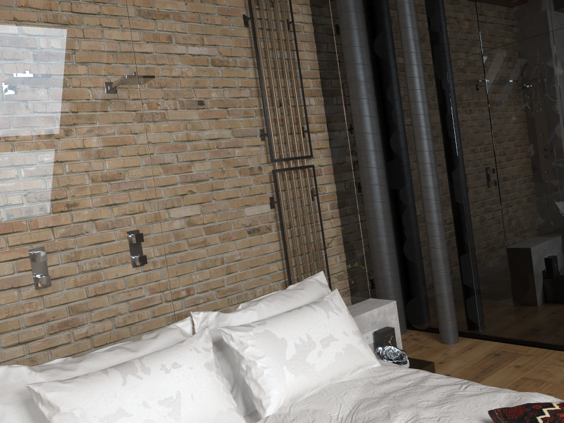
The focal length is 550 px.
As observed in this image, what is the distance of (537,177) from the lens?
11.7ft

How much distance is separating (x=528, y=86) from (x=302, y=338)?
2281mm

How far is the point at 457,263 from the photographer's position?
4101 millimetres

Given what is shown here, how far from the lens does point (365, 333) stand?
10.6ft

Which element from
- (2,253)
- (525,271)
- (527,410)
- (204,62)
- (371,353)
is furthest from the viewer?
(525,271)

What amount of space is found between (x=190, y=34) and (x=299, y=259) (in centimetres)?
139

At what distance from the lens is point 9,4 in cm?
227

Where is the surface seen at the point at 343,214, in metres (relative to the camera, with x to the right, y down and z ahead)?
(0.39, 0.02, 3.48)

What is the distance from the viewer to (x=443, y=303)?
3.96 m

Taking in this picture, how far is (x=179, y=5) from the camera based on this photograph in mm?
2787

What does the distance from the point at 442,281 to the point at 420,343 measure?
1.66 feet

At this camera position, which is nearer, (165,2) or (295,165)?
(165,2)

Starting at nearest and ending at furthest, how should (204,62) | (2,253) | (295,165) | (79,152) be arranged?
1. (2,253)
2. (79,152)
3. (204,62)
4. (295,165)

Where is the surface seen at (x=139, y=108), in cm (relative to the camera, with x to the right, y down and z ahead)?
(-68, -49, 262)

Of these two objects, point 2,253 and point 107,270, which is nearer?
point 2,253

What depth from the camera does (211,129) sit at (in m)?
2.87

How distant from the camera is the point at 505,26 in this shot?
3575mm

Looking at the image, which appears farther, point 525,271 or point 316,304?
point 525,271

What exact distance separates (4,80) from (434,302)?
3.35 metres

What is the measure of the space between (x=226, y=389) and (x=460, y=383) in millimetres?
983

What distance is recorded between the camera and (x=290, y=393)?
2288 millimetres

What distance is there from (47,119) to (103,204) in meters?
0.43

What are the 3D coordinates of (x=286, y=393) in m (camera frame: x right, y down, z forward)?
(0.02, 0.75, 2.28)
